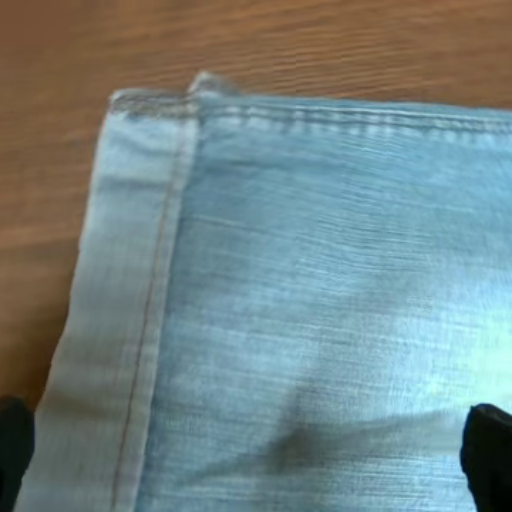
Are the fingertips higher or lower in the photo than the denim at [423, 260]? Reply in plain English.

In the photo, the fingertips appear lower than the denim at [423, 260].

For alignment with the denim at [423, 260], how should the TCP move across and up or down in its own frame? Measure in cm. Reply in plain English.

Move the gripper 7.7 centimetres right and 2.1 centimetres down.

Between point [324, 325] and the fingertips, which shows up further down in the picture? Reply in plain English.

In the picture, the fingertips appear further down.

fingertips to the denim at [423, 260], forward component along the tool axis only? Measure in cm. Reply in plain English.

11.5 centimetres or so.

